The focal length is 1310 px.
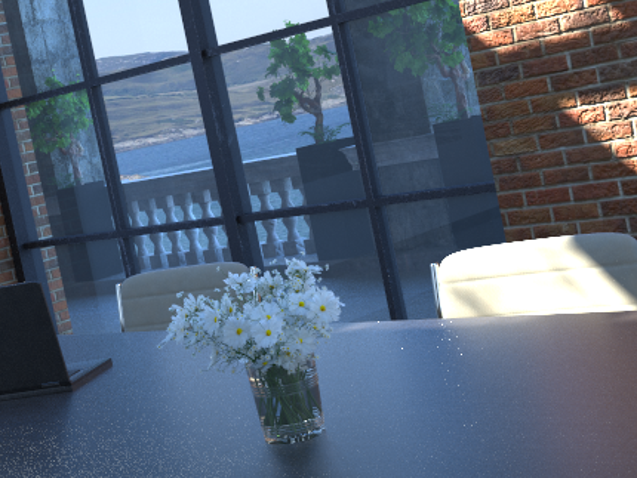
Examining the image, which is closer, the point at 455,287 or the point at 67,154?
the point at 455,287

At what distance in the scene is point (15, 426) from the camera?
2.81 m

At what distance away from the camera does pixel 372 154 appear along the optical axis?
5924 millimetres

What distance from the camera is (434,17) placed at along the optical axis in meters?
5.57

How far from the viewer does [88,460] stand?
7.85 ft

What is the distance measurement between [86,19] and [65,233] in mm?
1258

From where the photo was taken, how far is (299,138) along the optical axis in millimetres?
6169

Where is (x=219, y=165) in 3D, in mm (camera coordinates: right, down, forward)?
(-485, -365, 6440)

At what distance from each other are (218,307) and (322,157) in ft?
12.8

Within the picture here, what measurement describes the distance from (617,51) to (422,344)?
206 centimetres

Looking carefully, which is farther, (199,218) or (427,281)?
(199,218)

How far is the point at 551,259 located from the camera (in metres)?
3.26

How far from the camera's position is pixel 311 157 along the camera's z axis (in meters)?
6.15

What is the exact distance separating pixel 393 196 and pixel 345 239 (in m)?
0.39

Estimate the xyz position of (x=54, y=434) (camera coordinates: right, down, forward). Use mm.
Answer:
(-542, 402, 2666)

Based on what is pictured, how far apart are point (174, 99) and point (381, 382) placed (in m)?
4.26

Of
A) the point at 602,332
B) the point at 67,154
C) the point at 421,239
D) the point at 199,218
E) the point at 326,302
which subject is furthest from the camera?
the point at 67,154

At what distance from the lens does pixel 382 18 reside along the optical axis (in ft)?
18.8

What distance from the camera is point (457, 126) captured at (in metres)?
5.62

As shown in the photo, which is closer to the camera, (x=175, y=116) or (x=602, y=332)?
(x=602, y=332)

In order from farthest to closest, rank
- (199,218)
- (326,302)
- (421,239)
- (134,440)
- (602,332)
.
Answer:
(199,218) → (421,239) → (602,332) → (134,440) → (326,302)

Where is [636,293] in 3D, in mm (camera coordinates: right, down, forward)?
(730, 125, 3150)

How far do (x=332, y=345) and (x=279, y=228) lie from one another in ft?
11.0
